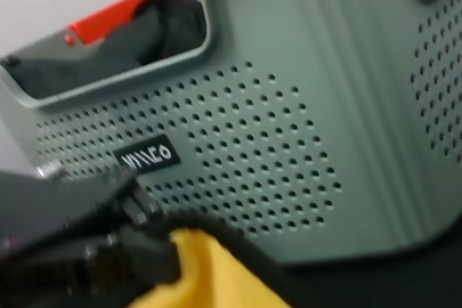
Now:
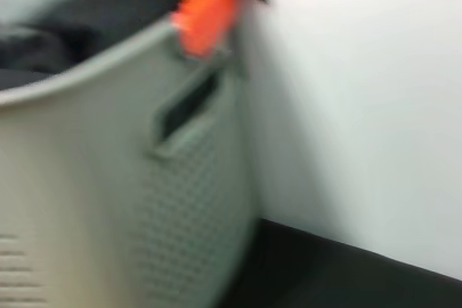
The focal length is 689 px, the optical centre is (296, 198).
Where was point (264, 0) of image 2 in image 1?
out of view
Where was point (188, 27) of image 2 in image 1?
out of view
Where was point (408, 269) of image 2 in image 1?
out of view
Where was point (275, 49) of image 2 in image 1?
out of view
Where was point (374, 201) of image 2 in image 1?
out of view
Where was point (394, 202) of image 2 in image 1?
out of view
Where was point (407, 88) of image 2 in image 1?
out of view
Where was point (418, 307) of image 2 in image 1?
out of view
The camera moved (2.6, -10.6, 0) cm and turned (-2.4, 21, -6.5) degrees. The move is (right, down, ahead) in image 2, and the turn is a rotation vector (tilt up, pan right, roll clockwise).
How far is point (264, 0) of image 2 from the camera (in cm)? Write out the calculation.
Match in image 1: out of view, so can't triangulate
Estimated depth: about 48.9 cm
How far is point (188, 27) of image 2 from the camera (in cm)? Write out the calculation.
Match in image 1: out of view, so can't triangulate
Estimated depth: about 39.2 cm
